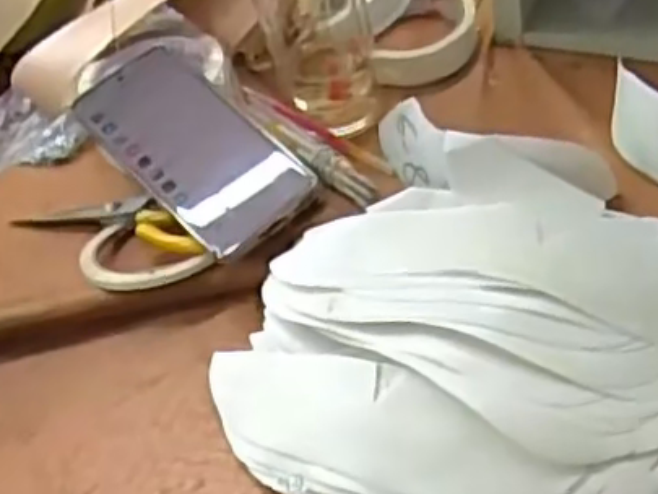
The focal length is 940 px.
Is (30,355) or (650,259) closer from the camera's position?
(650,259)

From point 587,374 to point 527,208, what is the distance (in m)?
0.112

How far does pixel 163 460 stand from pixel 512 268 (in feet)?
0.678

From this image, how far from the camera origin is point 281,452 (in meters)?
0.475

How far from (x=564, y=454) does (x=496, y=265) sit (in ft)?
0.346

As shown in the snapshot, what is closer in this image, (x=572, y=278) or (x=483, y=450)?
(x=483, y=450)

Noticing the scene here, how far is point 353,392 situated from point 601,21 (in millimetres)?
356

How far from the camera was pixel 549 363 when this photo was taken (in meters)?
0.438

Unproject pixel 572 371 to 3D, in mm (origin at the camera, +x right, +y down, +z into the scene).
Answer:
(116, 59, 436)

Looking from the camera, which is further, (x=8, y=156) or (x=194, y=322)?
(x=8, y=156)

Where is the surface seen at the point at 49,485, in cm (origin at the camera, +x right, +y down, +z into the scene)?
(-14.4, 12.5, 50.8)

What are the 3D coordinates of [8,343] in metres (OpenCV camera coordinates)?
(-0.183, 0.057, 0.572)

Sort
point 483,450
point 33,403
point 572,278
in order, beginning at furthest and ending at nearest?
1. point 33,403
2. point 572,278
3. point 483,450

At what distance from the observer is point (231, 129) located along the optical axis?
590mm

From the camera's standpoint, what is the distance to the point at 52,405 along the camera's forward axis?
1.790ft

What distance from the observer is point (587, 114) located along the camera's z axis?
615 millimetres

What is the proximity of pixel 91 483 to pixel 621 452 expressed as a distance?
271 mm

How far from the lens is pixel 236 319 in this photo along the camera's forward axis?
56.3 centimetres

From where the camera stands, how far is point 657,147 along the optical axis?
1.776 ft

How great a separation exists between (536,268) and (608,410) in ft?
0.275

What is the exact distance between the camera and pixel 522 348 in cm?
44.3

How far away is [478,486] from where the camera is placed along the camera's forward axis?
426 millimetres

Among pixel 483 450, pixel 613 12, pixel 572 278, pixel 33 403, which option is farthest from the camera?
pixel 613 12
